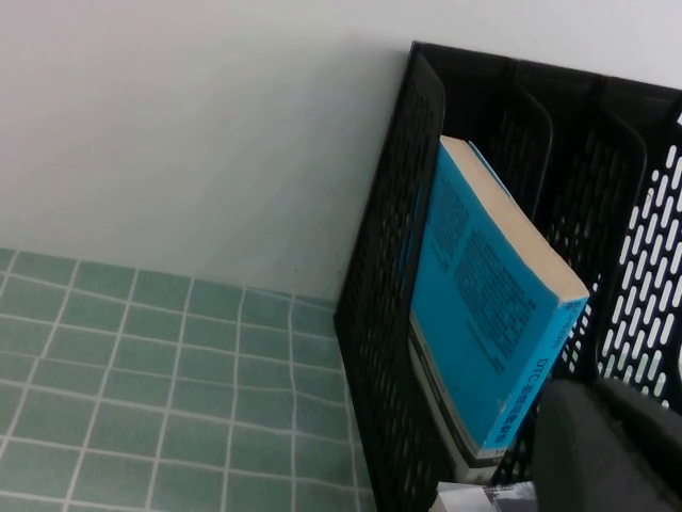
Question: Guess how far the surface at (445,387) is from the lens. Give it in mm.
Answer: Maybe 397 millimetres.

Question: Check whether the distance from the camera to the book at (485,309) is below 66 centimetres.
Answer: Yes

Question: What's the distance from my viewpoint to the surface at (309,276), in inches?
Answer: 24.9 inches, roughly.

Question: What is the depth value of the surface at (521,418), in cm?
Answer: Close to 35.1 centimetres.

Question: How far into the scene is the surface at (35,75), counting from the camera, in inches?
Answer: The depth is 19.3 inches.

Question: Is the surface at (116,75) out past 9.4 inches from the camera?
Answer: Yes

